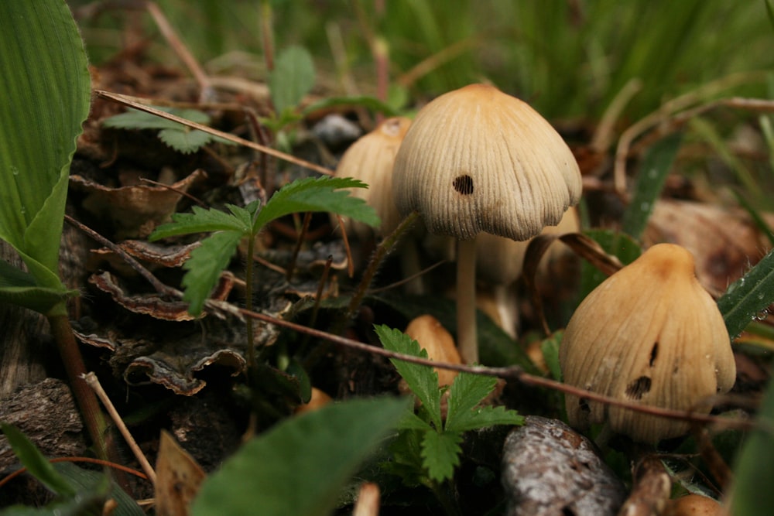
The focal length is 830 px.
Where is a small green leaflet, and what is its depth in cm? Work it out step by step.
Location: (252, 225)
Endpoints: (152, 240), (364, 183)
Span in the image = sqrt((364 - 152)**2 + (240 - 183)**2) = 220 px
Physical span ~ 3.6 cm
Depth = focal length * physical span / span in the image = 830 * 3.6 / 220 = 13.6 cm
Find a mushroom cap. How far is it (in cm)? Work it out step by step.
Location: (647, 346)
Endpoints: (611, 428), (689, 253)
Span in the image = sqrt((689 - 611)**2 + (428 - 253)**2) = 192 px
Physical span ~ 3.1 cm
Depth = focal length * physical span / span in the image = 830 * 3.1 / 192 = 13.4 cm
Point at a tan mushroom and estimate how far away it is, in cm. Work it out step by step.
Location: (483, 179)
Endpoints: (467, 360), (492, 87)
Span in the image = sqrt((492 - 467)**2 + (360 - 87)**2) = 274 px
Physical span ~ 5.0 cm
Depth = focal length * physical span / span in the image = 830 * 5.0 / 274 = 15.1 cm
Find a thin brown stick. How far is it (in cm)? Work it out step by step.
Location: (208, 129)
Endpoints: (94, 90), (331, 173)
Span in the image = sqrt((331 - 94)**2 + (173 - 90)**2) = 251 px
Physical span ~ 5.3 cm
Depth = focal length * physical span / span in the image = 830 * 5.3 / 251 = 17.5 cm
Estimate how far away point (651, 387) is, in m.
0.134
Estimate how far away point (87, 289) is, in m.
0.167
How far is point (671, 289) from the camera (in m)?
0.135
